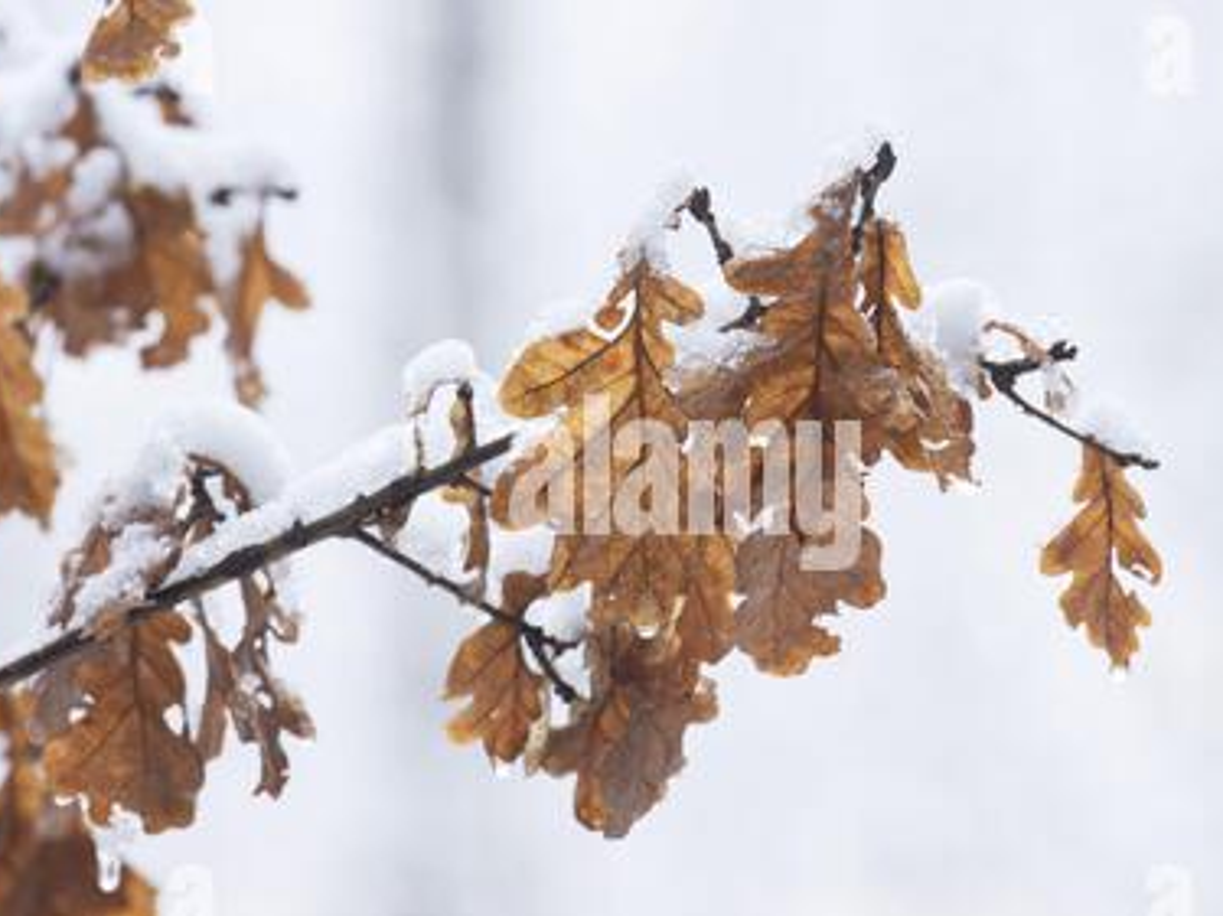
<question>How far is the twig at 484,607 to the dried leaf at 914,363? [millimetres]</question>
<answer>The real-world distance between the twig at 484,607 and the dried leaf at 914,363 is approximately 152 millimeters.</answer>
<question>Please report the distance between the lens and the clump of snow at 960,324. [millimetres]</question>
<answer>The range from the camera to the clump of snow at 960,324 is 888 millimeters.</answer>
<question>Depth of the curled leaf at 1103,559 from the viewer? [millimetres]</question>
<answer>Looking through the camera, the curled leaf at 1103,559 is about 918 millimeters away.</answer>
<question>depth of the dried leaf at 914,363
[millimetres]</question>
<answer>The distance from the camera to the dried leaf at 914,363 is 858 millimeters.</answer>
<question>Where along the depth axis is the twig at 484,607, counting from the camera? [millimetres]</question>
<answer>From the lens, the twig at 484,607 is about 923 millimeters away.</answer>
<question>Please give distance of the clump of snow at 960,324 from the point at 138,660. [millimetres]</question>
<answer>The actual distance between the clump of snow at 960,324 and the point at 138,660 is close to 262 millimeters.</answer>
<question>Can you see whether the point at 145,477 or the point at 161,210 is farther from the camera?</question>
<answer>When the point at 145,477 and the point at 161,210 are compared by camera distance, the farther is the point at 161,210.</answer>
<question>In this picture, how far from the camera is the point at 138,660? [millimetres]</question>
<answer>From the lens, the point at 138,660 is about 941 millimeters away.</answer>
